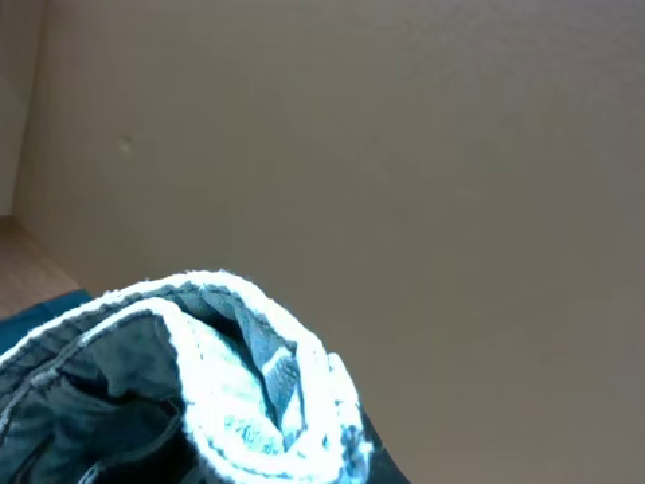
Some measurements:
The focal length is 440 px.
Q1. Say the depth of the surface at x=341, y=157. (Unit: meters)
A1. 0.385 m

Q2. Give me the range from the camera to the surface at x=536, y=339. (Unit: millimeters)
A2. 353 mm

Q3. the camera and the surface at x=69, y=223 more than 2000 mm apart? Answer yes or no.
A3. no

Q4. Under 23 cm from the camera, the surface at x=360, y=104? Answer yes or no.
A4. no

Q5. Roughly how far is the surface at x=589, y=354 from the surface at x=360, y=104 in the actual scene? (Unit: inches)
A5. 10.5 in

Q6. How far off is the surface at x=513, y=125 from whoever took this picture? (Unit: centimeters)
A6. 31.9 cm

